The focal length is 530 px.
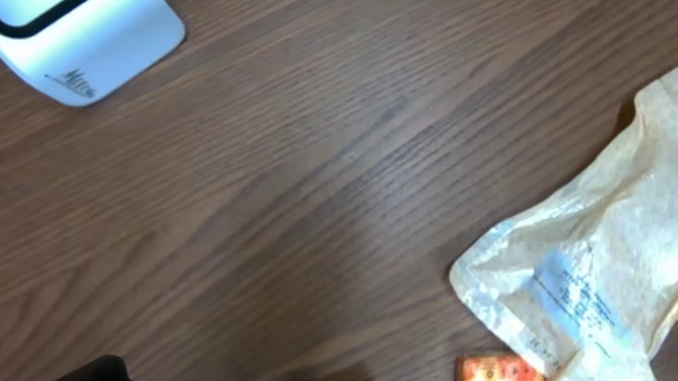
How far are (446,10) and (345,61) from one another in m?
0.079

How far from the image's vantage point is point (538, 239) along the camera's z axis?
33.5cm

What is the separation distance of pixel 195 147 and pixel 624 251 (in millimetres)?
289

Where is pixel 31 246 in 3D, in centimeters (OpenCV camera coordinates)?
(-19.7, 3.6, 36.7)

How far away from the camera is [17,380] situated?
0.364m

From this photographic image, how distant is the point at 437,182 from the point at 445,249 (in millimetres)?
46

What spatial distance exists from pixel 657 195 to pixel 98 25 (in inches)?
13.84

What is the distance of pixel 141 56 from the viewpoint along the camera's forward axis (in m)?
0.351

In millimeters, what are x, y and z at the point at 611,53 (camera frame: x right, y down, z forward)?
(195, -99, 360)

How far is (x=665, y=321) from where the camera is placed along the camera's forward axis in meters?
0.329

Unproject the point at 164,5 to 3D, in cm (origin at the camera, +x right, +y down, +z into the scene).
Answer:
(-10.0, -10.7, 32.5)

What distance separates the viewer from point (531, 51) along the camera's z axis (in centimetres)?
36.2

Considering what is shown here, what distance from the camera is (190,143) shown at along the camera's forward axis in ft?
1.203

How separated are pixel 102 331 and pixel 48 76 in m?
0.162

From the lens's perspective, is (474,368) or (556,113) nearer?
(474,368)

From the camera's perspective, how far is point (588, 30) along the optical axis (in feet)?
1.184

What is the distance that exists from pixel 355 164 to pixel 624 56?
0.208 m

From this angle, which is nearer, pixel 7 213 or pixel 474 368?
pixel 474 368

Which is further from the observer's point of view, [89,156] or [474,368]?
[89,156]

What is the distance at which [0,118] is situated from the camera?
1.219 ft

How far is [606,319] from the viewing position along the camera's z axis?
30.8 centimetres
